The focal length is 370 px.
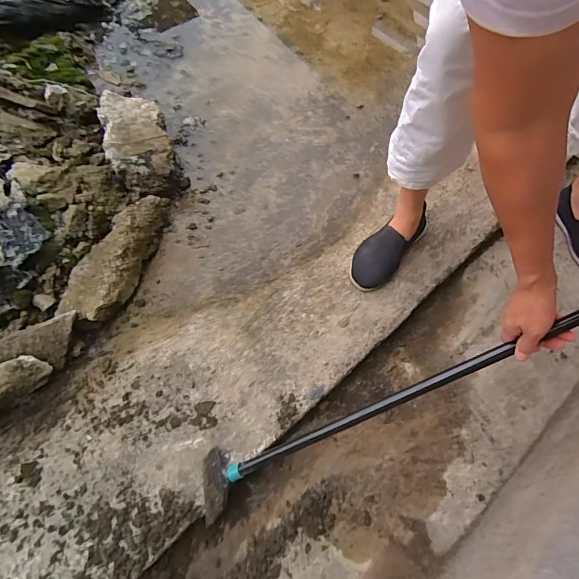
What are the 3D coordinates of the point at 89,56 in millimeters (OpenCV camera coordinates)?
(-569, -673, 1074)

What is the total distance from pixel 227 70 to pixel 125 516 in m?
1.11

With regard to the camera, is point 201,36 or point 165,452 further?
point 201,36

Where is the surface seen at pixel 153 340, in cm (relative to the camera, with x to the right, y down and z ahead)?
(-26.7, 9.7, 78.1)

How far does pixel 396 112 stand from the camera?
984 millimetres

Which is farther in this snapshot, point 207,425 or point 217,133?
point 217,133

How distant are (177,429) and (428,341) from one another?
0.53 meters

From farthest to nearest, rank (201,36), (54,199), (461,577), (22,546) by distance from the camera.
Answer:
(201,36) → (54,199) → (22,546) → (461,577)

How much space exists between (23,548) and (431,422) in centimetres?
71.9

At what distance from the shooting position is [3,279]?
2.429 ft

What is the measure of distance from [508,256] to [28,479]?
3.482 ft

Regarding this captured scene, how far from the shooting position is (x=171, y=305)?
80.7 centimetres

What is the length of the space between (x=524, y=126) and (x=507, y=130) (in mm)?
13

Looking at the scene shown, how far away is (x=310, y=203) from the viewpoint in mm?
889

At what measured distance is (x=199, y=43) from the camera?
1124 mm

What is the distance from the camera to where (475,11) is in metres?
0.21

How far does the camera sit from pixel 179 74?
106.6 cm

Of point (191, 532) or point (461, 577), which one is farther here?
point (191, 532)

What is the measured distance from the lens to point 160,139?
2.754 ft

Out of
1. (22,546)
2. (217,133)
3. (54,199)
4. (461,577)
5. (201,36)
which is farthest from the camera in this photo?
(201,36)

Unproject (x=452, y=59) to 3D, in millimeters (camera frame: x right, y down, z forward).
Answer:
(195, -274, 402)

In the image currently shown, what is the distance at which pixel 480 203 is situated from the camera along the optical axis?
0.86m

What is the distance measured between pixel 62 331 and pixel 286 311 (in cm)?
41.5
